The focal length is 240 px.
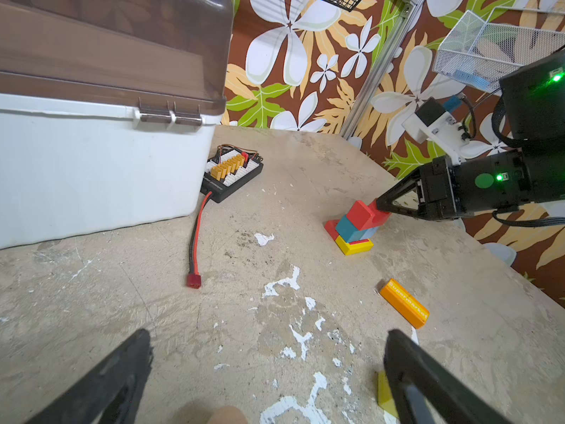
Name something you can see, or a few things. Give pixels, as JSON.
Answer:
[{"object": "yellow block", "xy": [383, 393]}]

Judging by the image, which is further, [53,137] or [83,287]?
[83,287]

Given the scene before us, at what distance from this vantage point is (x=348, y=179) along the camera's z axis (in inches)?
22.94

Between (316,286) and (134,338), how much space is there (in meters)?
0.243

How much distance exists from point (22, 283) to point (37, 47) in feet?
0.556

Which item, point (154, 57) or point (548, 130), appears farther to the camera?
point (548, 130)

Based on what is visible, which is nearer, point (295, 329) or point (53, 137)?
point (53, 137)

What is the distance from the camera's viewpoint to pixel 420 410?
0.272 ft

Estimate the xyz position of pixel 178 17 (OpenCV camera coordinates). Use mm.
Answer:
(-74, -128, 161)

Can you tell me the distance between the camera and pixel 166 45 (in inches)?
6.53

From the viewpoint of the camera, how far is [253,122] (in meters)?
0.643

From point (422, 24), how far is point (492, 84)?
0.276m

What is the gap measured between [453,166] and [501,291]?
32.5cm

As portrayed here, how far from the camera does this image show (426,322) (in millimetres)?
330

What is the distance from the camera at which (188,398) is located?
173 millimetres

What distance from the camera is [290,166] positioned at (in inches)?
20.54

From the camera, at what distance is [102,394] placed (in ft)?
0.212

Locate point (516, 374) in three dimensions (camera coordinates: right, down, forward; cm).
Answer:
(30.0, 19.6, 32.6)
